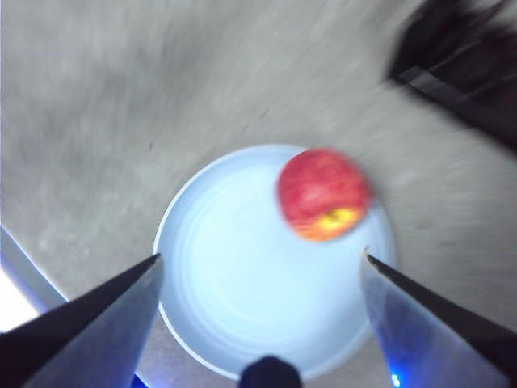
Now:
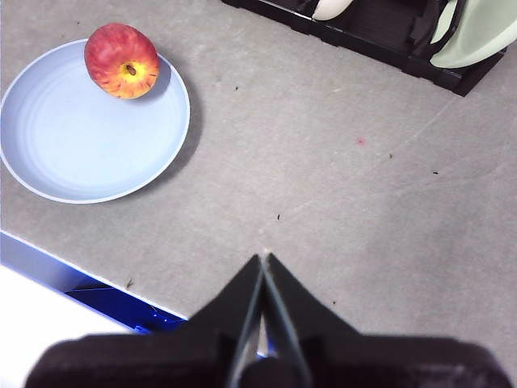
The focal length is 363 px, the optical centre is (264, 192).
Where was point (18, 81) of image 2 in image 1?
[191, 184]
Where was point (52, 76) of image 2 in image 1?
[227, 179]
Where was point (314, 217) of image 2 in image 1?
out of view
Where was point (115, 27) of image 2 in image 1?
[330, 166]
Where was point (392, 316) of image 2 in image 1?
out of view
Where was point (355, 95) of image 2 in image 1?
out of view
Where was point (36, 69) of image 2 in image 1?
[213, 172]
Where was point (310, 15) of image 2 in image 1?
out of view
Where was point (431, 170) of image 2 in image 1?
out of view
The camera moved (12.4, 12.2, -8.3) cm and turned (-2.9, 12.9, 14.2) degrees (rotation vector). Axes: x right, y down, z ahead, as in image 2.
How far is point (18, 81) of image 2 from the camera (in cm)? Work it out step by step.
Match in image 1: (191, 184)
Lens distortion: small
Without the rotation = (191, 184) rotated by (2.9, -12.9, -14.2) degrees = (99, 195)
Shift in y = 195 - 81 = 114 px
Pixels from centre = 195 - 192 = 3 px
Depth = (focal length * move down - pixels from centre * move ahead) / shift = (363 * 12.2 - 3 * (-8.3)) / 114 = (4428.6 - (-24.9)) / 114 = 4453.5 / 114 = 39.1 cm
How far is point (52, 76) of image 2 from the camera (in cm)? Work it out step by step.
Match in image 1: (227, 179)
Lens distortion: small
Without the rotation = (227, 179) rotated by (2.9, -12.9, -14.2) degrees = (137, 180)
Shift in y = 180 - 76 = 104 px
Pixels from centre = 180 - 192 = -12 px
Depth = (focal length * move down - pixels from centre * move ahead) / shift = (363 * 12.2 - (-12) * (-8.3)) / 104 = (4428.6 - 99.6) / 104 = 4329 / 104 = 41.6 cm
